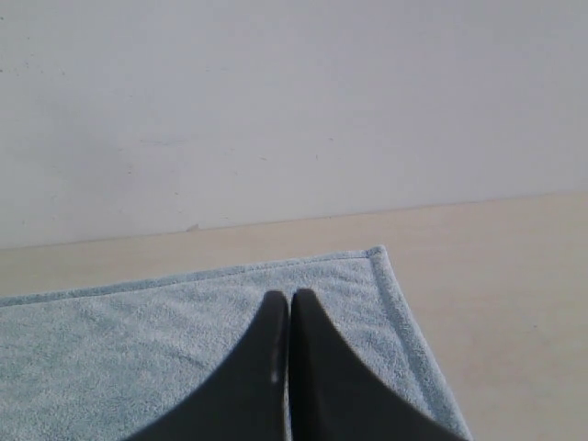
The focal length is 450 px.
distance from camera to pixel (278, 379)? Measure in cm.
7.6 centimetres
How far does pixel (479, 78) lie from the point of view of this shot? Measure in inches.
23.9 inches
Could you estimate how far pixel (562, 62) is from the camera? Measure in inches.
23.4 inches
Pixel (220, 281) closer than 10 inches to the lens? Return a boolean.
False
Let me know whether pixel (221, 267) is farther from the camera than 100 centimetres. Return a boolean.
False
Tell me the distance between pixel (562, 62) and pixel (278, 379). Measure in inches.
26.0 inches
